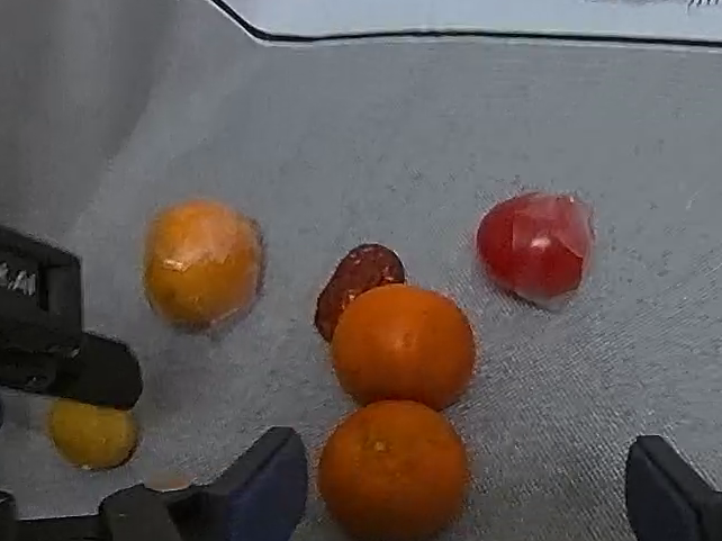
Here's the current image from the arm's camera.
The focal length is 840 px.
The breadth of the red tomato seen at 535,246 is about 0.034 m.
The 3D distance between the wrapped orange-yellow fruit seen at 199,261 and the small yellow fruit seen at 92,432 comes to 0.063 m.
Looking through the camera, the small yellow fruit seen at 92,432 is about 0.231 m away.
